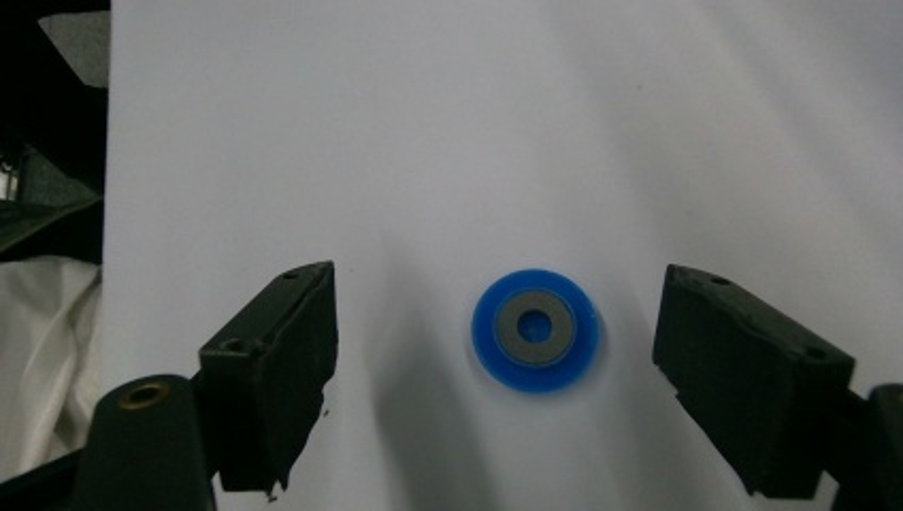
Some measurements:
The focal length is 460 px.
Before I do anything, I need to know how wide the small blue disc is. 1.2 in
